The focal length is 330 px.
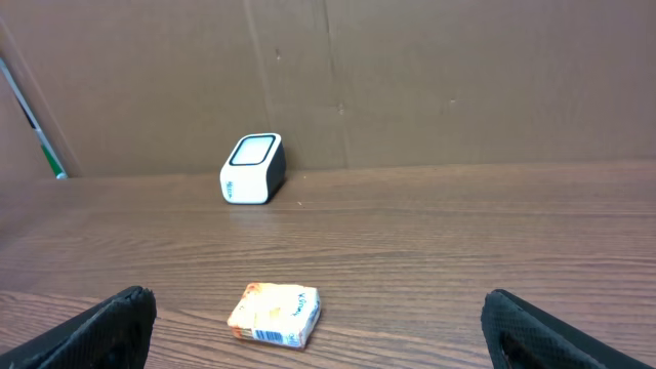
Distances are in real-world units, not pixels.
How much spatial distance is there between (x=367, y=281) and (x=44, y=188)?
0.908 meters

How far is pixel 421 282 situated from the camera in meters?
0.352

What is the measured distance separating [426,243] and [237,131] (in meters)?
0.464

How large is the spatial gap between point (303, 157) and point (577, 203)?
0.457 m

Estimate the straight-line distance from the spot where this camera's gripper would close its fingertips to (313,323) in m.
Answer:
0.237

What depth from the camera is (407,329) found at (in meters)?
0.302

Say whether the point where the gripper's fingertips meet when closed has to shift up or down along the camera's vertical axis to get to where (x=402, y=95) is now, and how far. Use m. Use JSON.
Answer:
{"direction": "up", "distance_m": 0.185}

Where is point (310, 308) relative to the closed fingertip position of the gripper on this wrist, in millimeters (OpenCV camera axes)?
(-14, 82, 215)

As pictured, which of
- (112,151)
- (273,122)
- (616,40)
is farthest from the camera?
(112,151)

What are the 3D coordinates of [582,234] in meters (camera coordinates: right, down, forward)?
(0.297, 0.059, 0.379)

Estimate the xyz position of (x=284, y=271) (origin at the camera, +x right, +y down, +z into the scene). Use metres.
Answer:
(-0.049, 0.107, 0.404)

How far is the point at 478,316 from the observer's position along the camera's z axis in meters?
0.303

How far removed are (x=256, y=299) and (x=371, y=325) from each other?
11.3 centimetres

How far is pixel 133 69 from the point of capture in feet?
2.349

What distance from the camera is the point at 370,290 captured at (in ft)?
1.156

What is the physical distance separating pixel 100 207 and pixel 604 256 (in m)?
0.818

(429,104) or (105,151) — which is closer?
(429,104)

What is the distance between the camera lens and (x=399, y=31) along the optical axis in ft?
1.737

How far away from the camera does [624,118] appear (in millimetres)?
497

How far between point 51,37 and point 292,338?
0.882m

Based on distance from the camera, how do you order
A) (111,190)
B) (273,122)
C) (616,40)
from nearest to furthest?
(616,40) < (273,122) < (111,190)

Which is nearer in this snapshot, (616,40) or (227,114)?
(616,40)

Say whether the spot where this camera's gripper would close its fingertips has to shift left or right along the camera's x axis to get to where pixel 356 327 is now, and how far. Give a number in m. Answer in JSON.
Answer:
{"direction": "right", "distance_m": 0.030}

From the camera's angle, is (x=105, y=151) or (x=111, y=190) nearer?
(x=111, y=190)

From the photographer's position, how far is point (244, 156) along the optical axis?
0.592 m

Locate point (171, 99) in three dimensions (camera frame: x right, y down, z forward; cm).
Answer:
(-33.3, -18.1, 71.9)

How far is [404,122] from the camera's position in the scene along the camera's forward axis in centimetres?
59.3
